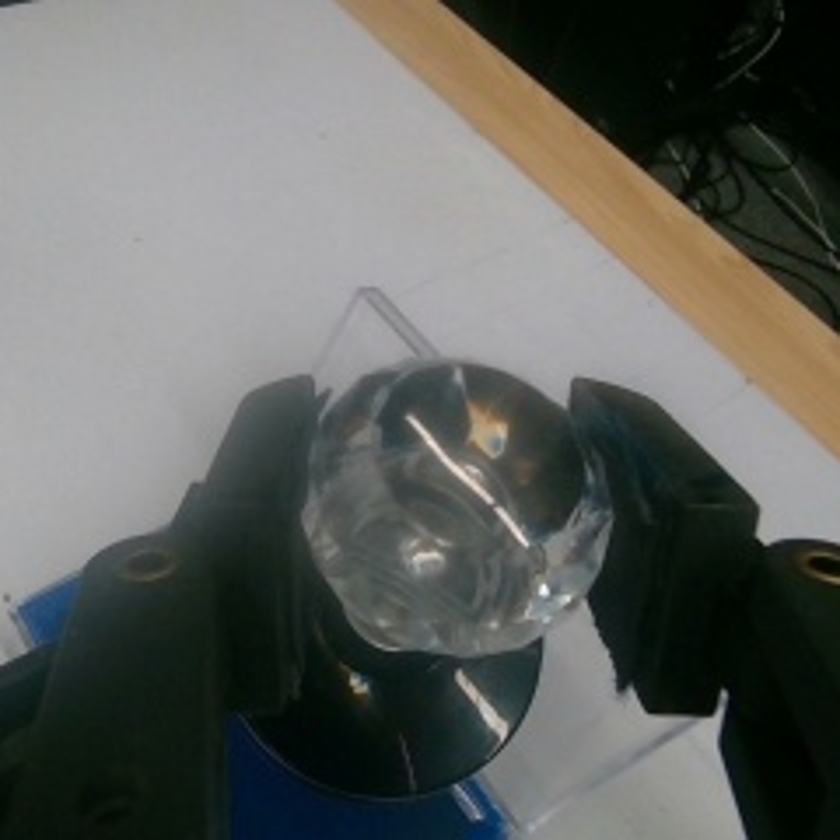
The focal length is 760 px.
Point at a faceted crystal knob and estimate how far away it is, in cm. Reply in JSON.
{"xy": [456, 505], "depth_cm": 8.8}
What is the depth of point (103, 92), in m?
0.386
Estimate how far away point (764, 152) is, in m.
1.761
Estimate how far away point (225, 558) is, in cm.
7.7
